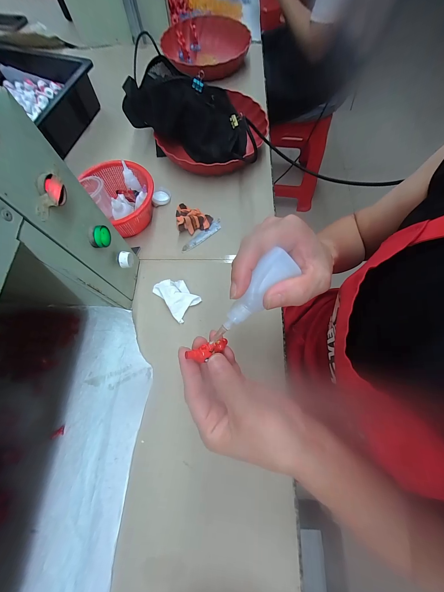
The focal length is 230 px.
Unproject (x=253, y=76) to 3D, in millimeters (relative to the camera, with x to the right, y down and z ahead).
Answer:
(94, -643, 680)

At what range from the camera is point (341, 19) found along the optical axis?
2.192 ft

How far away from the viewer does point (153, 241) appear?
0.470 metres

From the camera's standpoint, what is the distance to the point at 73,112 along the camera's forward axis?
55.0cm

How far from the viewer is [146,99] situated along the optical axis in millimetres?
456

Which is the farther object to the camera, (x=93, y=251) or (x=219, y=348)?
(x=93, y=251)

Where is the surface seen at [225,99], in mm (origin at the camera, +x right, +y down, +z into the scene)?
(8, -393, 465)

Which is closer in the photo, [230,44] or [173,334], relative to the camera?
[173,334]

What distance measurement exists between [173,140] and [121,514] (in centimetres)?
67.6

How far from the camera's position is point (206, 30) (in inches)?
27.31

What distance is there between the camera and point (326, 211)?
1344 mm

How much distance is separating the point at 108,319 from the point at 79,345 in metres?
0.060

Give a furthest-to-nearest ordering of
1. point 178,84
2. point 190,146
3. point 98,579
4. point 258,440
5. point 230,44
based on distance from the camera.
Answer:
1. point 230,44
2. point 190,146
3. point 178,84
4. point 98,579
5. point 258,440

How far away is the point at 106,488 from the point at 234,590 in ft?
0.668

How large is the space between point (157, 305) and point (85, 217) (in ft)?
0.635

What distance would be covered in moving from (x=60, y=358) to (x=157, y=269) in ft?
0.712

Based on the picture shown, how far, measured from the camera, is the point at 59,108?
0.536 metres

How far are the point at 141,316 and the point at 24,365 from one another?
0.636ft

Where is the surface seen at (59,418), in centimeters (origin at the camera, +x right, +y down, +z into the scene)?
(-24.0, 18.1, 34.2)

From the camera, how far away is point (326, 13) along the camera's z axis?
0.666 meters

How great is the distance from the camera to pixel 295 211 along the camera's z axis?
1328 millimetres

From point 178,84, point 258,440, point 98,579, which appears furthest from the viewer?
point 178,84

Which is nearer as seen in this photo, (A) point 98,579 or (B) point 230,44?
(A) point 98,579
